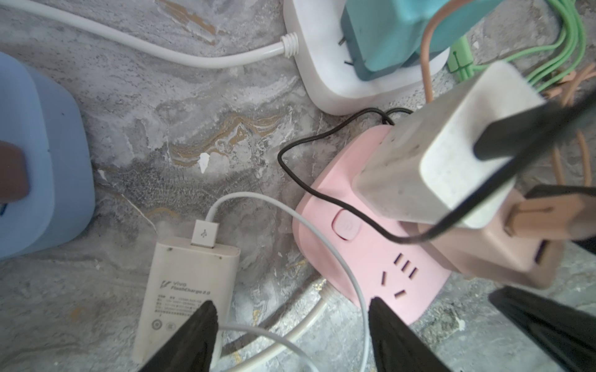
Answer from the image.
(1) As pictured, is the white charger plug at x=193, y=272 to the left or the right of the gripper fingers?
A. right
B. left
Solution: B. left
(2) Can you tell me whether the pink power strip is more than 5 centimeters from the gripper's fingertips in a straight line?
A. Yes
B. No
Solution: A. Yes
